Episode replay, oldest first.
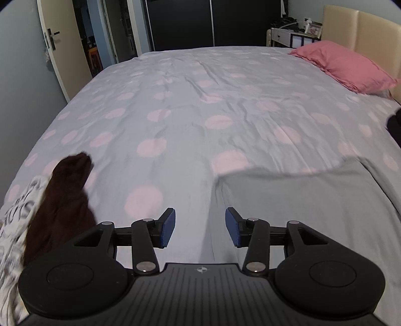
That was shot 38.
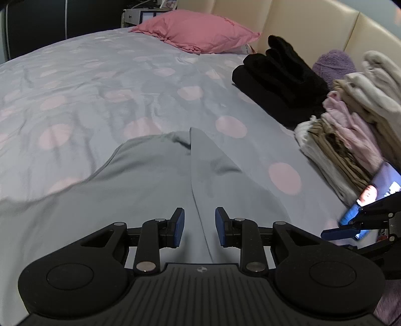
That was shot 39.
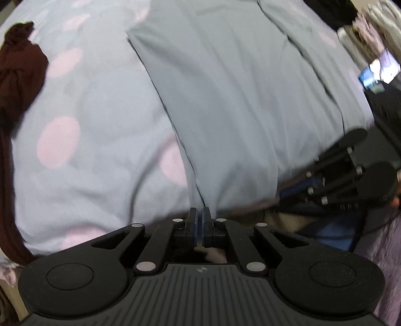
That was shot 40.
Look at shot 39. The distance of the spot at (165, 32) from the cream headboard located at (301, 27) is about 74.5 cm.
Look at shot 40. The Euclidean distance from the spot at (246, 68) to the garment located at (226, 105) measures 8.9 cm.
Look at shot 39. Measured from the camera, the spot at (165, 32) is 83.5 cm away.
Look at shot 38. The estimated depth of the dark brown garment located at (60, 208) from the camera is 27.7 cm.
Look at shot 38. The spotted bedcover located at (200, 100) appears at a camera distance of 58.3 cm.
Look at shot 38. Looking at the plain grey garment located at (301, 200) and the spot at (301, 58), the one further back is the spot at (301, 58).
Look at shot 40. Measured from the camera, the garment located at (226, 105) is 23.2 cm away.
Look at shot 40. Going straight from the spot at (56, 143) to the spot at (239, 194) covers 24.8 cm.
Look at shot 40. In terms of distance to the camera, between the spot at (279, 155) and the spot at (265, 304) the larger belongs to the spot at (279, 155).
